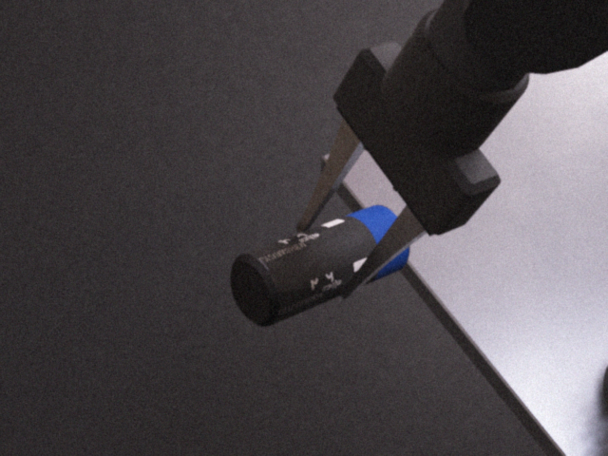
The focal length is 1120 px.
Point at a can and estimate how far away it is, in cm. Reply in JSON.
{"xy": [310, 266], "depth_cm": 77.2}
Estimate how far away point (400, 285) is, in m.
1.829
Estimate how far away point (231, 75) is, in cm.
205.6
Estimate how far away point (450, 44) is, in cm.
61.3
